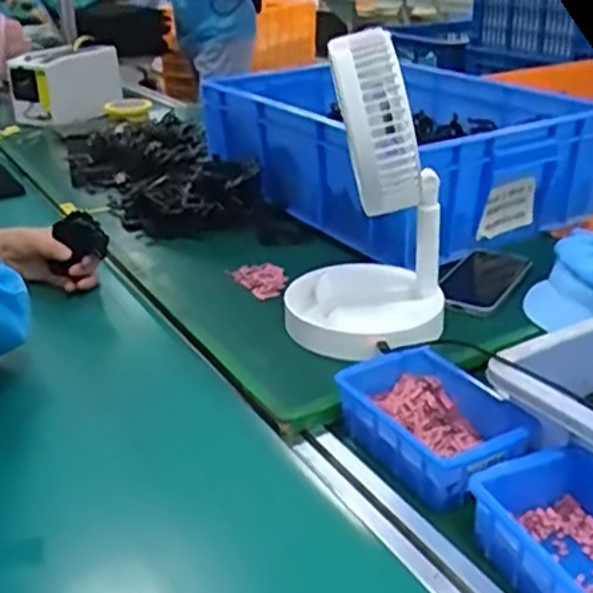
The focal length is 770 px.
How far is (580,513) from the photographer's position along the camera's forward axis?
54.0 cm

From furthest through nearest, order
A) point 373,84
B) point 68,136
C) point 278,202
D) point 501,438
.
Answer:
point 68,136 → point 278,202 → point 373,84 → point 501,438

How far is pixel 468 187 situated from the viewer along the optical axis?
82.1 cm

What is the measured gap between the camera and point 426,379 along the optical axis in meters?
0.650

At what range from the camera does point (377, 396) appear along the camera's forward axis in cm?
66.3

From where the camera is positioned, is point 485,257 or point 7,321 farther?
point 485,257

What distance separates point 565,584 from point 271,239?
0.599 m

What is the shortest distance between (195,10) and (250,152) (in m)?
1.238

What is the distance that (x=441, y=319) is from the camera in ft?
2.393

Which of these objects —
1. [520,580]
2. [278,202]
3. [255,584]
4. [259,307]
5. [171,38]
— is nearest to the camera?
[520,580]

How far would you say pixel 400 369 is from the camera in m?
0.669

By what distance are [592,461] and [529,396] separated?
0.064 meters

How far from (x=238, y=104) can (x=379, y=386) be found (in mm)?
540

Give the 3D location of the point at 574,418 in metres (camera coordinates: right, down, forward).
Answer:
(0.186, 0.082, 0.515)

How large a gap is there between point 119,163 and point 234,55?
47.03 inches

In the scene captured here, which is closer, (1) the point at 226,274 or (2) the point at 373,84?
(2) the point at 373,84

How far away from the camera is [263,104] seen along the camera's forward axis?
3.240 feet

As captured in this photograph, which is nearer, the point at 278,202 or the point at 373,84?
the point at 373,84

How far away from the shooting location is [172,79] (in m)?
2.673

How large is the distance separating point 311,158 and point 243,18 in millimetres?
1374

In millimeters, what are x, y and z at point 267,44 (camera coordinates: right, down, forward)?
(-88, -775, 2378)

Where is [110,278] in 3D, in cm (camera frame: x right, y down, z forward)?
(-21.4, -2.1, 88.1)

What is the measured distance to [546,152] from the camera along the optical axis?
854 millimetres
